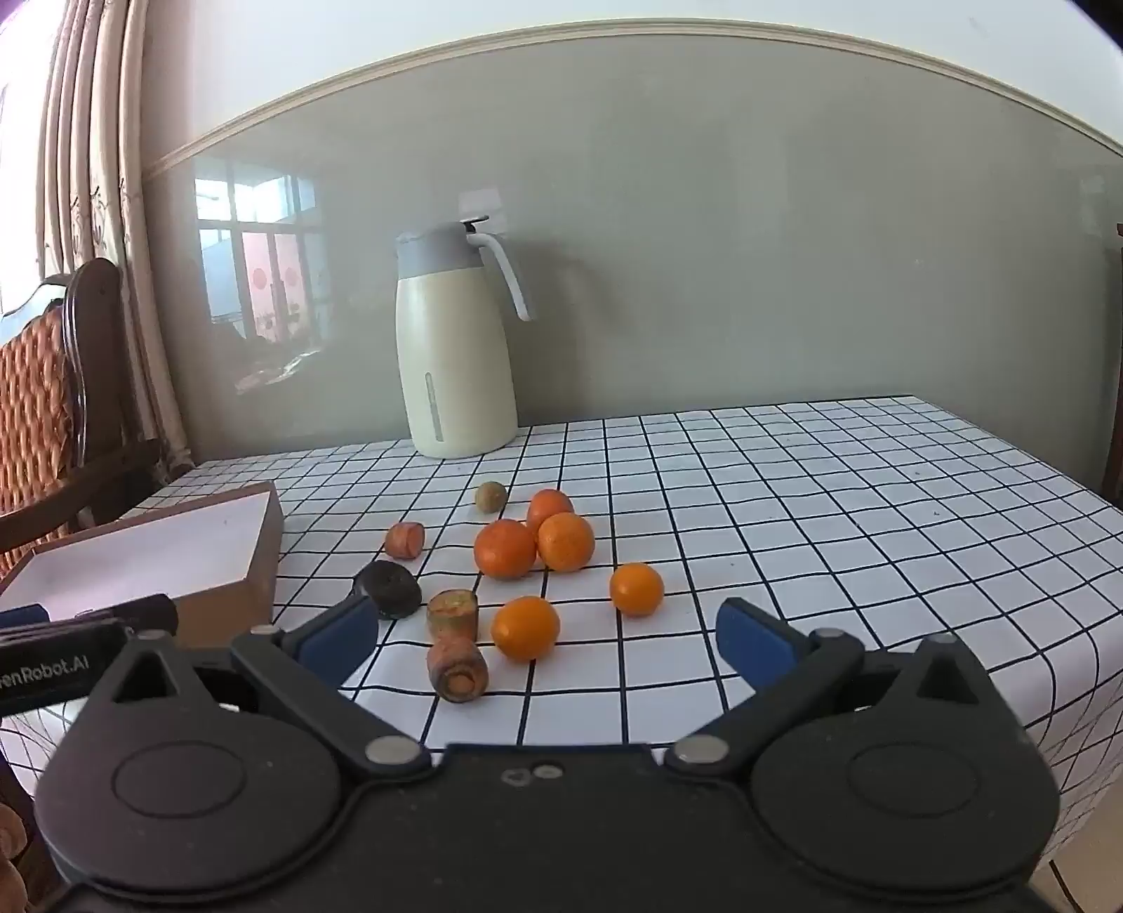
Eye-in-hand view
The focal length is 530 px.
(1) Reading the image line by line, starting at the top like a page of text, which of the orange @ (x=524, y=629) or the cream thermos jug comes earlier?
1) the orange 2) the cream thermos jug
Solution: 2)
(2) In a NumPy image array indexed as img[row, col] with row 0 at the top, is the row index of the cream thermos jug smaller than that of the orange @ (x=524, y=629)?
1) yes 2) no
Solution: 1)
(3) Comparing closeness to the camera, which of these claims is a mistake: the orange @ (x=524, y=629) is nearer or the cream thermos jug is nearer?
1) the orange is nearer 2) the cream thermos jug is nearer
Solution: 2)
